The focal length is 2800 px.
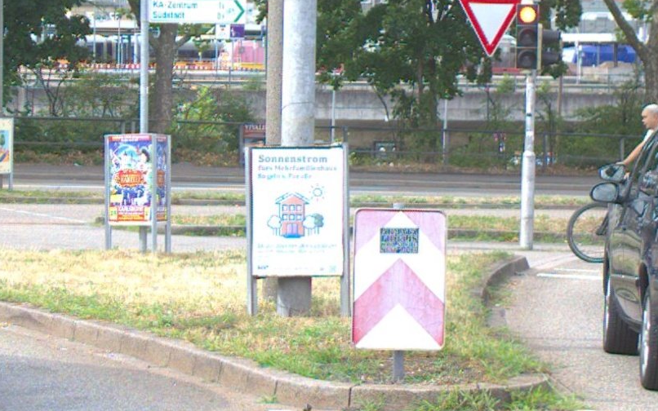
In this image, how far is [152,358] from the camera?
17981 millimetres

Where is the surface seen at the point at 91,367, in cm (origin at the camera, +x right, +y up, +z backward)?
(-149, -101, -1750)

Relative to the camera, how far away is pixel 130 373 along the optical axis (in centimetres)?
1715

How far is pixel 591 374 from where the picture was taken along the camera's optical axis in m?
17.9

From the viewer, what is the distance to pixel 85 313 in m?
19.7

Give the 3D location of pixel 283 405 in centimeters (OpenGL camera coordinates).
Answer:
(-25, -109, -1528)

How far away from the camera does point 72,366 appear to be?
57.4ft

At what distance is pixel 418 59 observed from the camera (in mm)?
61277

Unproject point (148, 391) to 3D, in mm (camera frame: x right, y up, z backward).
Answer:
(-1037, -1060, -16071)

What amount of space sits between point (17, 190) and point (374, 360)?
2843 centimetres

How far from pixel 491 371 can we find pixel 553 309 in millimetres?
8728

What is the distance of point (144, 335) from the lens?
1819 cm

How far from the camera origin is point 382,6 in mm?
59014

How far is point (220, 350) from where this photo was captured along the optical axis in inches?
676
